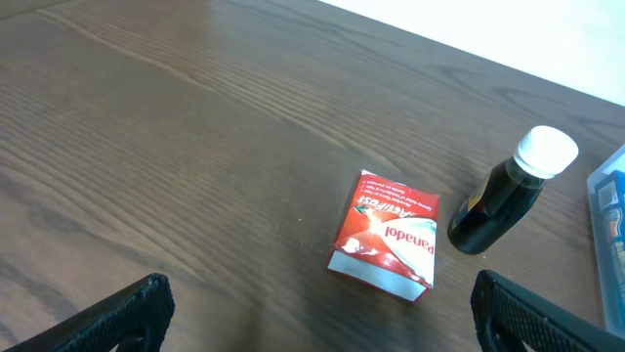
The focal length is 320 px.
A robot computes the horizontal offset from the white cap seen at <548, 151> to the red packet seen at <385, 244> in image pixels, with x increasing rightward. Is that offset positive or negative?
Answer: Negative.
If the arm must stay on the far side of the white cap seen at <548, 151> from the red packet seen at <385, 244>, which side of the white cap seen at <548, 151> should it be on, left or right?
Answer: Right.
